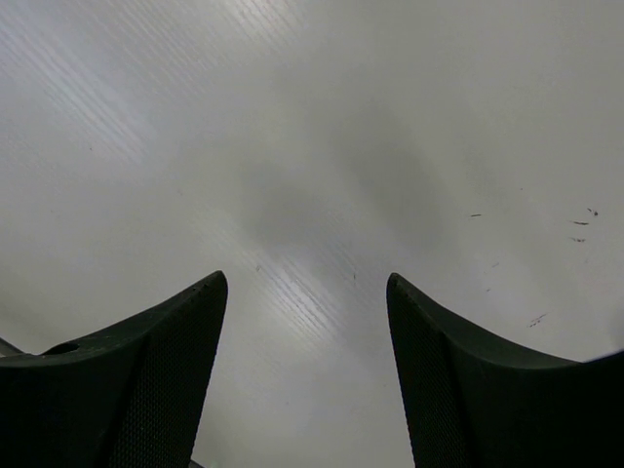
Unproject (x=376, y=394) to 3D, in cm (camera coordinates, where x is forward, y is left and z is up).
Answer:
(34.2, -5.0, -14.7)

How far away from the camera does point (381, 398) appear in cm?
34.4

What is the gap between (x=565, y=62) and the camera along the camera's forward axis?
231 millimetres

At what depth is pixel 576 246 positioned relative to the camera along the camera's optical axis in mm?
287

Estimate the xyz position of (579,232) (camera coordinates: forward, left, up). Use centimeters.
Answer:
(28.2, -19.3, -0.1)

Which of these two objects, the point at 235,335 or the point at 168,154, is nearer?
the point at 168,154

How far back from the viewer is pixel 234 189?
255 millimetres

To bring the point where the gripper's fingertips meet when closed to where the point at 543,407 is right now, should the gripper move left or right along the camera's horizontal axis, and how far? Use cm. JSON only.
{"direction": "right", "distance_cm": 3.5}

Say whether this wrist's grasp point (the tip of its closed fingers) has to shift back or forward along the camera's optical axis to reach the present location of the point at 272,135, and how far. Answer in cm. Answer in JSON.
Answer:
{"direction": "forward", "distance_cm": 9.2}

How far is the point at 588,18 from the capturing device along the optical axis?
8.71 inches

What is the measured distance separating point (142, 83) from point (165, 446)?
0.204 meters

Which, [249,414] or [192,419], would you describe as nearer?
[192,419]

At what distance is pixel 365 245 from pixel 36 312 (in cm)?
25.4

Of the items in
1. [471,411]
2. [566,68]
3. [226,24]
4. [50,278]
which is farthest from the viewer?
[50,278]

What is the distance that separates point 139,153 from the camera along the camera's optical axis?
0.241 m

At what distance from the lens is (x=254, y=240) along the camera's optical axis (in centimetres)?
27.1

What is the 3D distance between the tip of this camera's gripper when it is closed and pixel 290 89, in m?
0.131

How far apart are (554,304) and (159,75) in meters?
0.334

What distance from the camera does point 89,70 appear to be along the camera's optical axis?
8.65 inches

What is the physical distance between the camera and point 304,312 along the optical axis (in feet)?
0.986

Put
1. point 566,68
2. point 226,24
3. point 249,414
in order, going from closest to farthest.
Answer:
point 226,24
point 566,68
point 249,414

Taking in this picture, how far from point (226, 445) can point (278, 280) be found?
19.2 cm

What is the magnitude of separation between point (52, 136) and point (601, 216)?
0.377 meters

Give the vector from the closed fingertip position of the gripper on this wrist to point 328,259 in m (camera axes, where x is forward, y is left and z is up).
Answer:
(0.132, -0.011, -0.002)

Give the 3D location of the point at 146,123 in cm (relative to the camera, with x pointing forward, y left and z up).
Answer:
(23.4, 10.7, 6.6)

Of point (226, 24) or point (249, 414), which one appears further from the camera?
point (249, 414)

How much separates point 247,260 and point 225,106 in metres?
0.108
